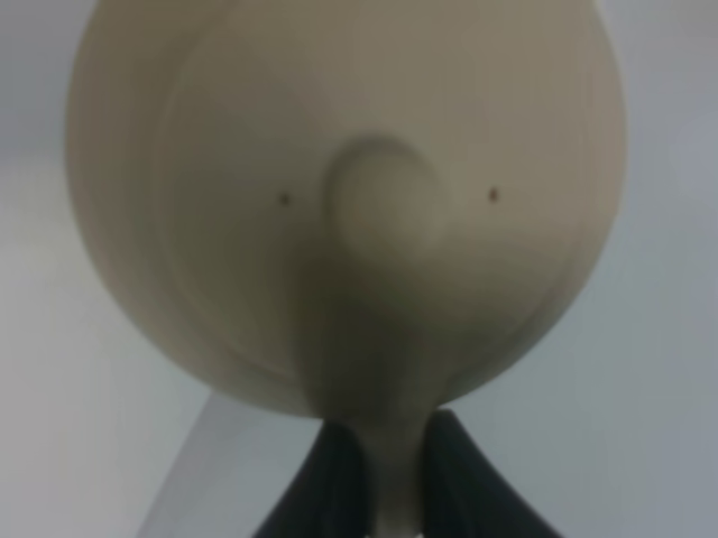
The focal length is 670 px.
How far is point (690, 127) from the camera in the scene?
18.6 centimetres

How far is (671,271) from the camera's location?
0.657ft

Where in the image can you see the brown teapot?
[347, 203]

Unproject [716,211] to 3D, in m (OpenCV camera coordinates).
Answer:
(0.102, -0.018, 0.193)

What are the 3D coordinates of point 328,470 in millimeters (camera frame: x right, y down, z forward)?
(-4, 28, 95)

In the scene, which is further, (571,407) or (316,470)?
(571,407)

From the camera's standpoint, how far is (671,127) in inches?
7.36

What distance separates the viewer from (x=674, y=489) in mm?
226

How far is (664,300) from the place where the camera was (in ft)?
0.67

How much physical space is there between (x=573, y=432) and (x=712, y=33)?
0.414 feet

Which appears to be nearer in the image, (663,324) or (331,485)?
(331,485)

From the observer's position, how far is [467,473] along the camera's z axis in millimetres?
93

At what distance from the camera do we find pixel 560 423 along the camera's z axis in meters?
0.22

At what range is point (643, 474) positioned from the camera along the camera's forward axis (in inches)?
8.87

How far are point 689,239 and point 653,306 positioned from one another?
2.3 centimetres

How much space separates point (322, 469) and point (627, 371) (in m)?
0.15

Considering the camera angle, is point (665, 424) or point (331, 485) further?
point (665, 424)
